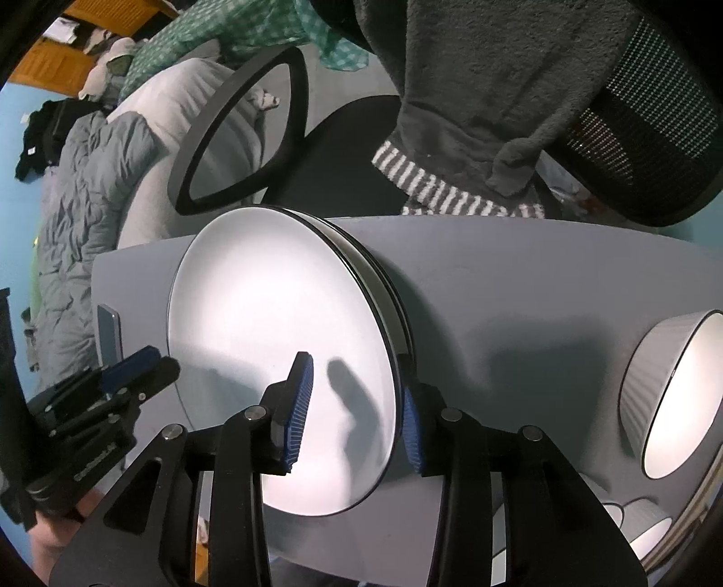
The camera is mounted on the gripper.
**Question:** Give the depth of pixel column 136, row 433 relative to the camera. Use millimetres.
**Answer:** 275 millimetres.

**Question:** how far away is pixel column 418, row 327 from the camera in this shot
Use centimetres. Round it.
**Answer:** 15 centimetres.

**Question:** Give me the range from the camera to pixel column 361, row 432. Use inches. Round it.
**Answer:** 5 inches.

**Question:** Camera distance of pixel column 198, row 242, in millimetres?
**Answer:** 145 millimetres.

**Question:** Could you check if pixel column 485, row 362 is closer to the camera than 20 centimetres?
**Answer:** Yes.

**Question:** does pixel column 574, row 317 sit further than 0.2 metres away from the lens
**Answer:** No.

